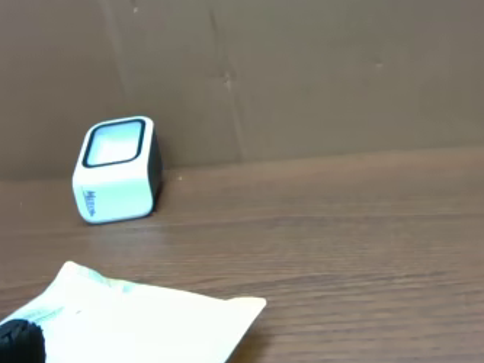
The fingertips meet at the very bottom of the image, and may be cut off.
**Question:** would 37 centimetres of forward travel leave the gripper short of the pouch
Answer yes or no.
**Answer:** no

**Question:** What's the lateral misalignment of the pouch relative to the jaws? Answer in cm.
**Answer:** 10.9 to the left

